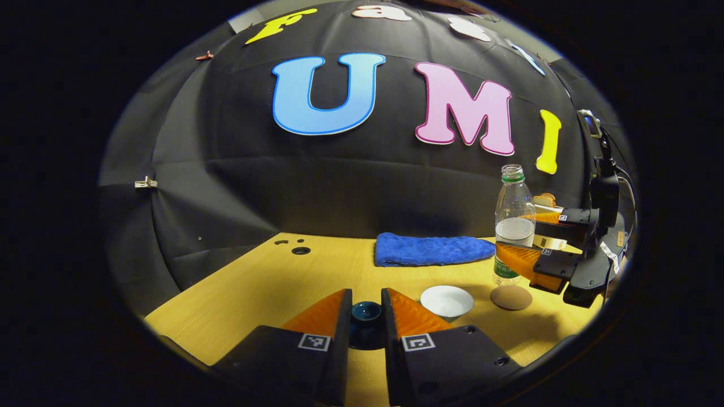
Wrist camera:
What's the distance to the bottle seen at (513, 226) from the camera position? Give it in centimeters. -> Approx. 15.9 cm.
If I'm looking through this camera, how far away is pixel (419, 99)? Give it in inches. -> Approx. 15.0 in.
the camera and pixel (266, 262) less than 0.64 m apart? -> Yes.
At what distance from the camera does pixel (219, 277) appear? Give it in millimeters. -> Approx. 262 mm.
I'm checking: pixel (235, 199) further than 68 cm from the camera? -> No.
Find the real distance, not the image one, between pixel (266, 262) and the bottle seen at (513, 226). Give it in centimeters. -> Approx. 49.4 cm.
